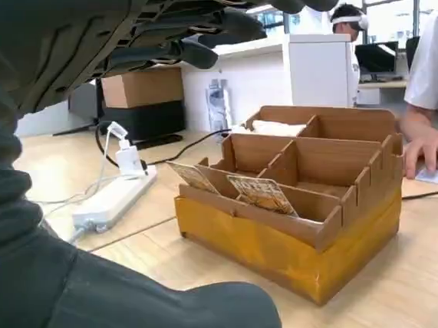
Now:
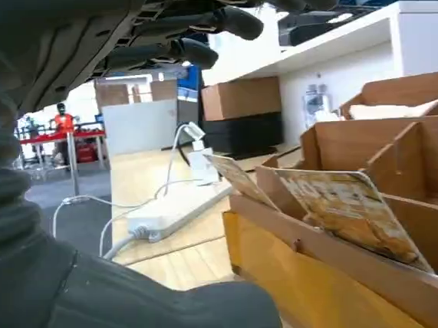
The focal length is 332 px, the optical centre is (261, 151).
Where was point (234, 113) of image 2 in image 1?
[138, 101]
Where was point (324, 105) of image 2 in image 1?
[225, 98]
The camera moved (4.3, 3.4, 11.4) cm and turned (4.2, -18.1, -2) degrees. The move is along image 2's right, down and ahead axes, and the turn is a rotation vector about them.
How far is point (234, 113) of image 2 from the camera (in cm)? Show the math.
Same point in image 1: (138, 101)
Lens distortion: small
With the camera's turn undone = (138, 101) rotated by (-4.2, 18.1, 2) degrees = (250, 126)
Disparity in x = 250 - 234 = 16 px
Pixels from centre = 250 - 261 = -11 px
Depth = (focal length * move right - pixels from centre * move ahead) / disparity = (332 * 4.3 - (-11) * 11.4) / 16 = (1427.6 - (-125.4)) / 16 = 1553 / 16 = 97.1 cm
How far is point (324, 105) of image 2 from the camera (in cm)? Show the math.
Same point in image 1: (225, 98)
Lens distortion: small
With the camera's turn undone = (225, 98) rotated by (-4.2, 18.1, 2) degrees = (332, 123)
Disparity in y = 123 - 105 = 18 px
Pixels from centre = 123 - 151 = -28 px
Depth = (focal length * move down - pixels from centre * move ahead) / disparity = (332 * 3.4 - (-28) * 11.4) / 18 = (1128.8 - (-319.2)) / 18 = 1448 / 18 = 80.4 cm
